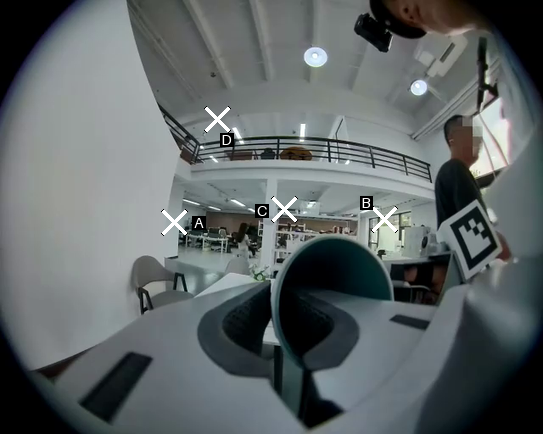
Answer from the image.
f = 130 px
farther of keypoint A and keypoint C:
Keypoint C.
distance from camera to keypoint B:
5.13 m.
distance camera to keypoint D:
4.98 m.
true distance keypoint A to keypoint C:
5.11 m.
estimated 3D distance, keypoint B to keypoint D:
9.48 m.
